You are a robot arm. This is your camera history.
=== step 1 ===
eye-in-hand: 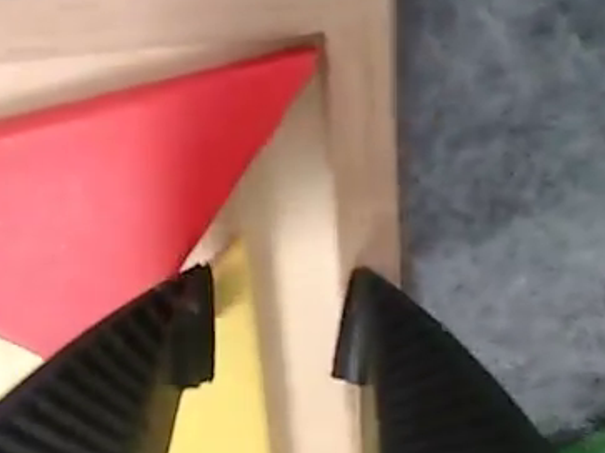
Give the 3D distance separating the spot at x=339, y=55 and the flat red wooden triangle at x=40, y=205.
53 mm
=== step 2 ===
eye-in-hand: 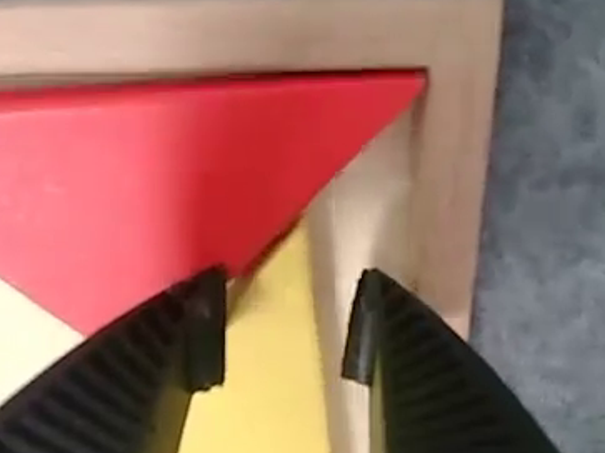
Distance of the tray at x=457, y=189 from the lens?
119 mm
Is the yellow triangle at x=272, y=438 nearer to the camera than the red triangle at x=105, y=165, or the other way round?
the red triangle
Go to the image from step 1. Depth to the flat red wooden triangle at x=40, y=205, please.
119 mm
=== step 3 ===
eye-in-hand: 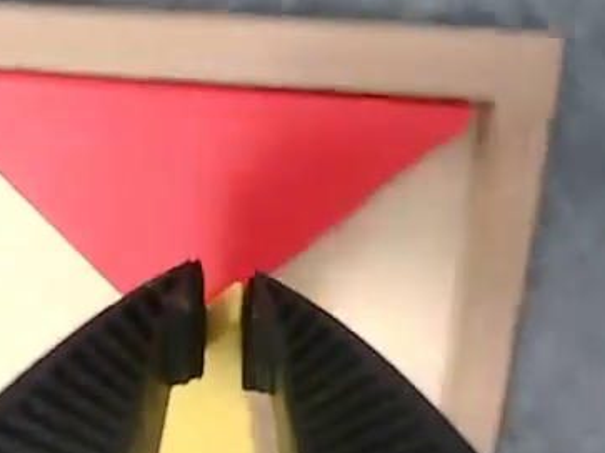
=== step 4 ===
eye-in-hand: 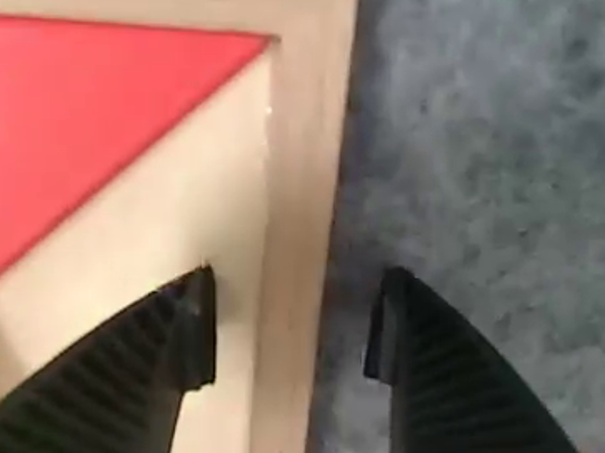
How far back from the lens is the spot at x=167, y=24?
101 mm
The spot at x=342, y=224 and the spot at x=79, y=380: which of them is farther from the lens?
the spot at x=342, y=224
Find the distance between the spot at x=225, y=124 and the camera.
113 mm
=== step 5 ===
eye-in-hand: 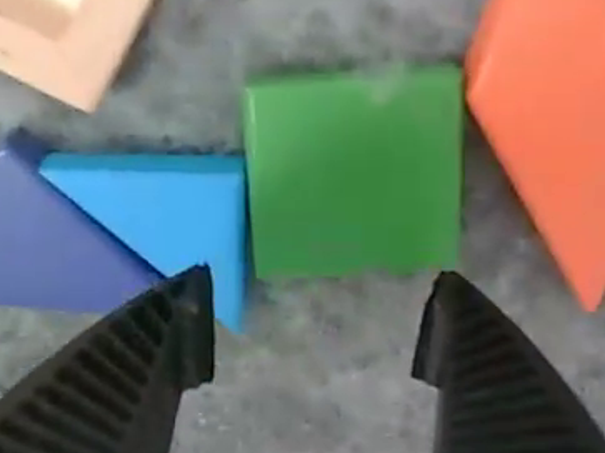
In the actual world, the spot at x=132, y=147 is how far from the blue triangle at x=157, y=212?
13 mm
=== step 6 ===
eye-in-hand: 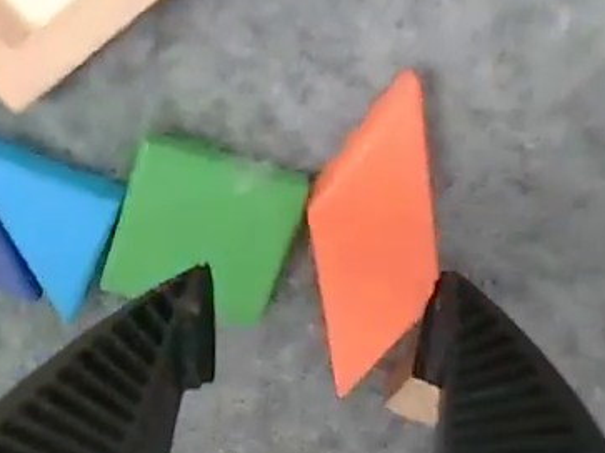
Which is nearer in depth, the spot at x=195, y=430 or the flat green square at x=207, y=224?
the flat green square at x=207, y=224
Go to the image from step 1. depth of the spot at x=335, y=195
124 mm
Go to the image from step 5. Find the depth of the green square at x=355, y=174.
125 mm
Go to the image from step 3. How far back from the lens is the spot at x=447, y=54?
127 mm
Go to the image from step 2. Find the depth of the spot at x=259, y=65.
109 mm
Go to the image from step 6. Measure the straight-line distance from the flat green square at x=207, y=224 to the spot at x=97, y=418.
67 mm
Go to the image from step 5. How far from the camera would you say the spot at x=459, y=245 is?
132 mm
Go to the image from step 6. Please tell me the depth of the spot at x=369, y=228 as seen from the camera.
159 mm
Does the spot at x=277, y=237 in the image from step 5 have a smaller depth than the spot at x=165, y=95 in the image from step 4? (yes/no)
no
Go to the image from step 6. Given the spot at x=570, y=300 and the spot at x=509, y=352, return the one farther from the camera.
the spot at x=570, y=300
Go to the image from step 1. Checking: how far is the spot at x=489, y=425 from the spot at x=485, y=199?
45 mm
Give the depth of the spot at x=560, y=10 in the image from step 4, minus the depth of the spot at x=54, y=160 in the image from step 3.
-22 mm
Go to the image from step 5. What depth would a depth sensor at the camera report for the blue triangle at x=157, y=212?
132 mm
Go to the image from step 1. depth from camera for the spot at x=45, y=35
108 mm
